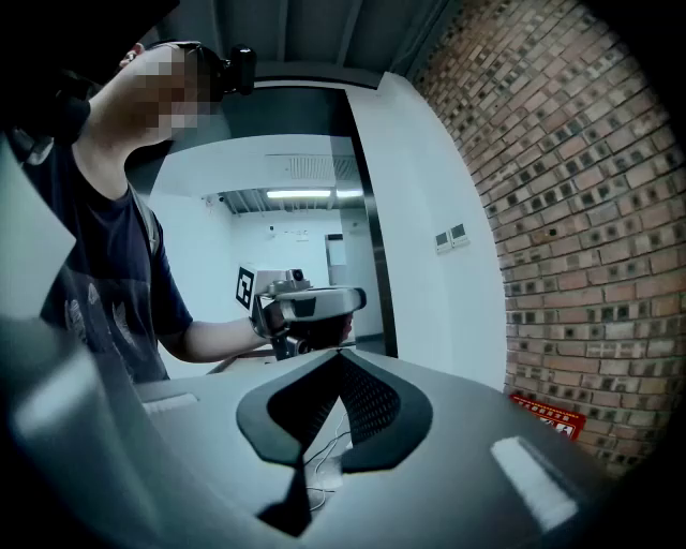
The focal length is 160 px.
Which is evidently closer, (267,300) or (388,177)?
(267,300)

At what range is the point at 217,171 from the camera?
1667mm

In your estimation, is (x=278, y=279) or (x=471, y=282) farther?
(x=471, y=282)

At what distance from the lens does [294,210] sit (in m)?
4.184

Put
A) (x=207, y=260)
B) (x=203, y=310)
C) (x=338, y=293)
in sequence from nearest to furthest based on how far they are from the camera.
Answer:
(x=338, y=293) → (x=203, y=310) → (x=207, y=260)

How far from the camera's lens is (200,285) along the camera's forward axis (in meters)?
2.465

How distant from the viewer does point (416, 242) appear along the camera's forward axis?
0.720 m

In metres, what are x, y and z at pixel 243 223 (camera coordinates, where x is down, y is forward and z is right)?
(-1.305, 3.873, -2.657)

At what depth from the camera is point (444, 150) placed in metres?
0.680

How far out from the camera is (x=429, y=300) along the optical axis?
2.272 feet

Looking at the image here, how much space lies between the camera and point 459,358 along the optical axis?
0.611 metres

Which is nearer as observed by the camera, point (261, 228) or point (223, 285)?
point (223, 285)

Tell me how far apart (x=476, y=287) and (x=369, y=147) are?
34.80 inches

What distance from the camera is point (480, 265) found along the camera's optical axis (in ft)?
1.889

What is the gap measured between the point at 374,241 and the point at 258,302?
0.551 m

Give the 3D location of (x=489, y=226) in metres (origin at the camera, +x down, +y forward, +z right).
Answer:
(-0.217, 0.604, 0.706)

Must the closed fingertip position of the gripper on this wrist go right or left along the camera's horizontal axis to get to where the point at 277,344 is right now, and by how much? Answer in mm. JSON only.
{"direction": "left", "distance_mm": 87}

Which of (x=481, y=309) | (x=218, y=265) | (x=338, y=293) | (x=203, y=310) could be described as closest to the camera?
(x=338, y=293)

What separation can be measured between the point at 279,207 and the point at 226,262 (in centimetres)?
199.3

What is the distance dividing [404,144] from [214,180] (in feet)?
8.240

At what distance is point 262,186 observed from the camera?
212.7cm

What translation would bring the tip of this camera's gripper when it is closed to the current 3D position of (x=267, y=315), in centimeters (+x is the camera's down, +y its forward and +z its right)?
(0.5, 9.1, -9.2)

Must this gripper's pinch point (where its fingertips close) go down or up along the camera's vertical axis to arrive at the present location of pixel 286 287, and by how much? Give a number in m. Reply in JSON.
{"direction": "up", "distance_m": 0.029}

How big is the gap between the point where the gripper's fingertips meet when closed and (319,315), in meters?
0.071

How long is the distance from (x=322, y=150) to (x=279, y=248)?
276.7cm

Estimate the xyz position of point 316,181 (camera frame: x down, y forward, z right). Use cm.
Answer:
(-137.6, 226.3, -39.1)

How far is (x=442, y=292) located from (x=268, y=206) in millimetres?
4508
